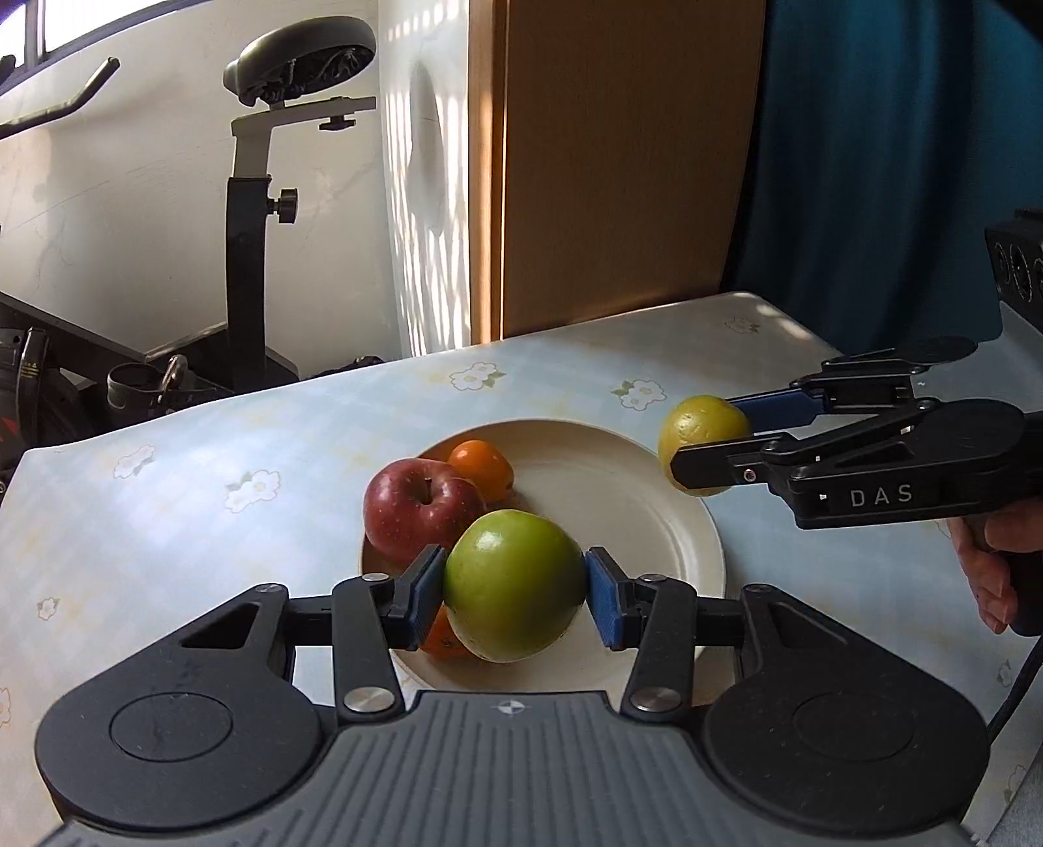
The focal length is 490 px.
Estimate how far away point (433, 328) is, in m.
0.764
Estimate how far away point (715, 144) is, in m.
0.422
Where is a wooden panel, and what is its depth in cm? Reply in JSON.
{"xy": [626, 163], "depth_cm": 40.7}
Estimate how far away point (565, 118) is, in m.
0.355
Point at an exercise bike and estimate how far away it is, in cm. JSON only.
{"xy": [255, 261], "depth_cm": 59.8}
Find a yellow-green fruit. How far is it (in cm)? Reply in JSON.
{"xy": [701, 434], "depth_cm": 19.8}
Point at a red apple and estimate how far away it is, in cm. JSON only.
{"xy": [418, 509], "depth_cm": 22.3}
